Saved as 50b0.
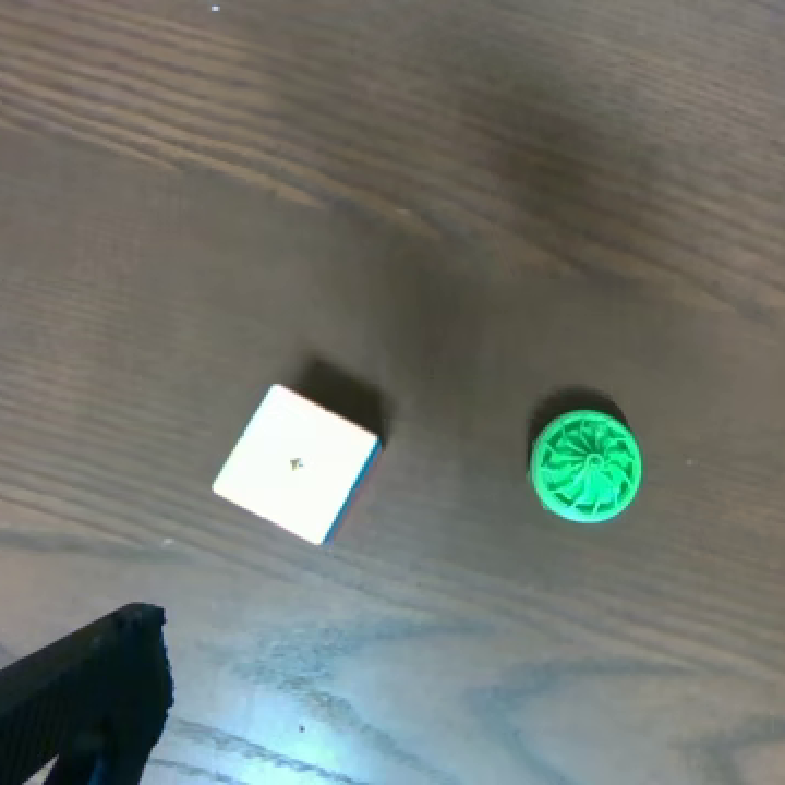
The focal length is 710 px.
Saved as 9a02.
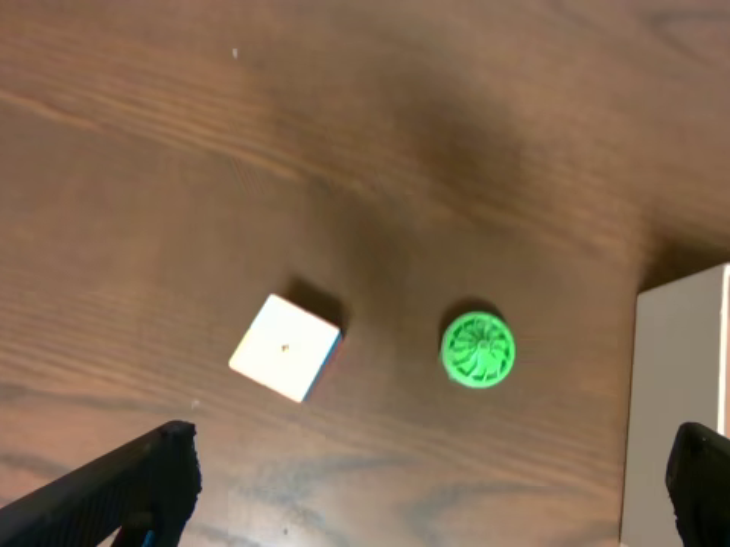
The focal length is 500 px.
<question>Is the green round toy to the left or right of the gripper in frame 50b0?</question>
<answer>right</answer>
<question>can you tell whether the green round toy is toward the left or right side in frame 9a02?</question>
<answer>right</answer>
